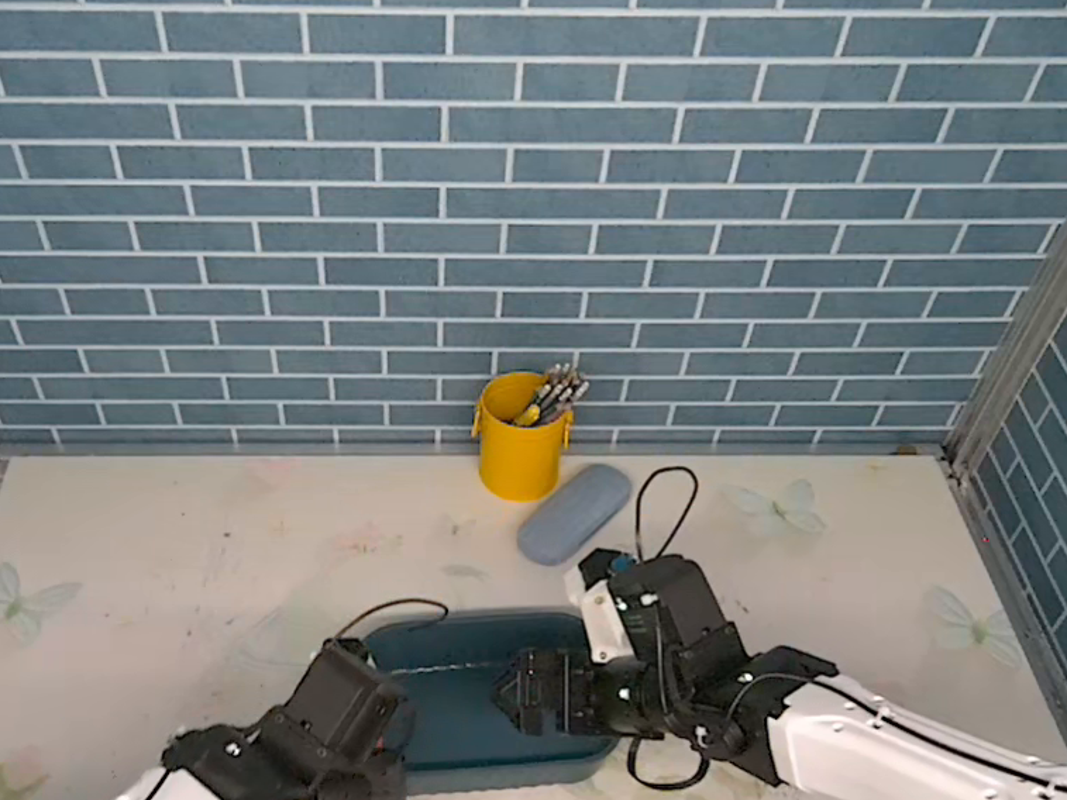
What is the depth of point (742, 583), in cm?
111.9
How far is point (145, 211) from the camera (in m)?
1.027
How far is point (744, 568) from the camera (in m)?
1.135
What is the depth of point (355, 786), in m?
0.731
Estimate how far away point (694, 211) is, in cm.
102.5
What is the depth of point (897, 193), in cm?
101.2
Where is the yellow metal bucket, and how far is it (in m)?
(519, 462), 1.160 m
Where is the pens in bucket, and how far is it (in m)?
(563, 386), 1.059 m
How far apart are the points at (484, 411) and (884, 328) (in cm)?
45.0
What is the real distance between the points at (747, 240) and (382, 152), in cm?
37.9
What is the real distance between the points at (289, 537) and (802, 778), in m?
0.670
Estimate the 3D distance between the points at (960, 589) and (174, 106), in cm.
93.5
